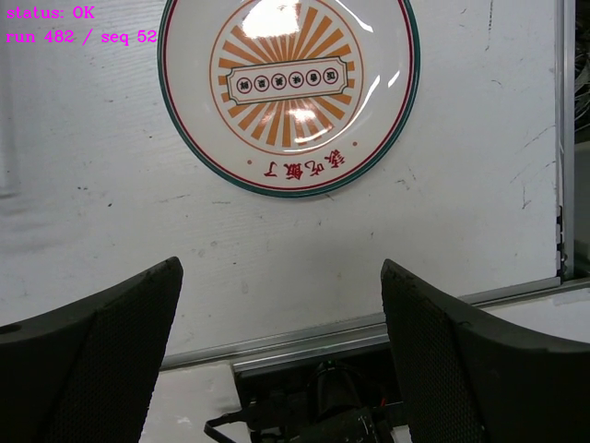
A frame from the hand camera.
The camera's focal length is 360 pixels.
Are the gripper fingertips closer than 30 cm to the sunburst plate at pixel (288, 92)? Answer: yep
